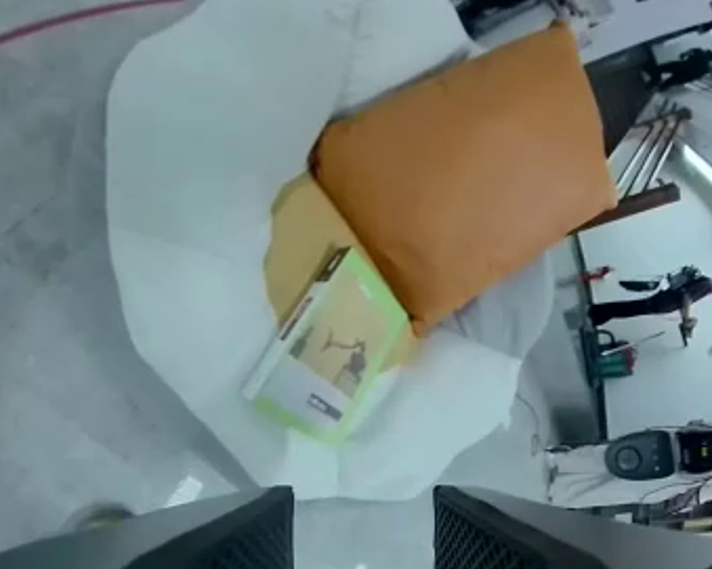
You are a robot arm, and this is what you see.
Input: So how far away from us is the spot at pixel (626, 148) in this picture?
1. 308 cm 2. 1794 cm 3. 997 cm 4. 554 cm
Output: 1
Input: Check whether the spot at pixel (643, 242) lies at a greater depth than the spot at pixel (374, 217).
1. Yes 2. No
Output: 1
Input: Work out how far the spot at pixel (444, 164) is from the camera's viewpoint.
1. 26 cm 2. 44 cm
Output: 2
Input: Please report the distance between the lens and the spot at pixel (103, 360).
1. 18 cm 2. 159 cm 3. 37 cm 4. 77 cm
Output: 3
Input: Which is the more distant of the spot at pixel (379, 244) and the spot at pixel (332, 99)?
1. the spot at pixel (379, 244) 2. the spot at pixel (332, 99)
Output: 1
